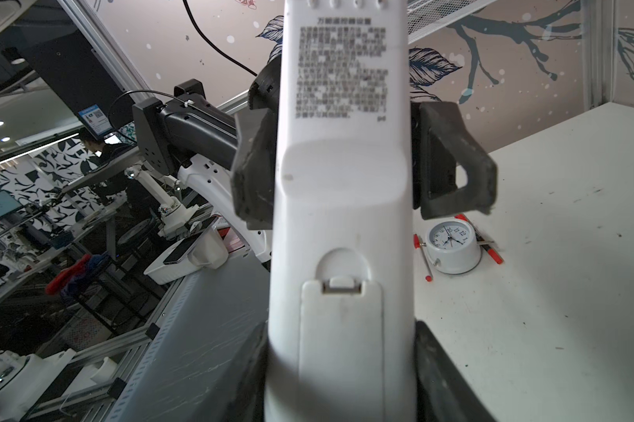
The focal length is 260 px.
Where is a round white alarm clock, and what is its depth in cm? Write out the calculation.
Pixel: (452, 245)
Opposite edges: (427, 257), (476, 239)
Apparent size = √((476 − 427)² + (257 − 239)²) = 52 px
Actual size ≈ 8.2 cm
Depth = focal length × actual size ÷ apparent size = 260 × 8.2 ÷ 52 = 41.0 cm
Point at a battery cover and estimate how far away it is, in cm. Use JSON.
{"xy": [341, 339], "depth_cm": 7.8}
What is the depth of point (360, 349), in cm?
7.7
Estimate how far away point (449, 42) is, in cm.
62.5
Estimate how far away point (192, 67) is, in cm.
64.0
